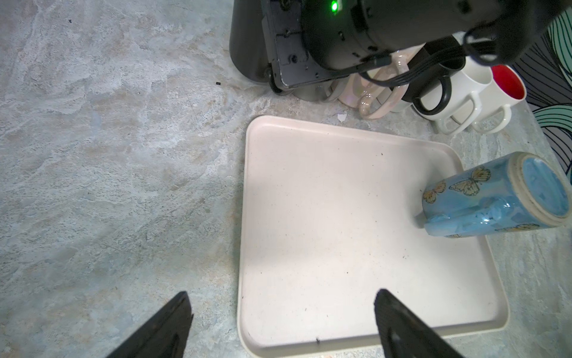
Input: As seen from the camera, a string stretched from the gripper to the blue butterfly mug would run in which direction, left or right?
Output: right
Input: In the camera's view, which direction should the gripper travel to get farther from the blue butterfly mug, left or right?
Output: left
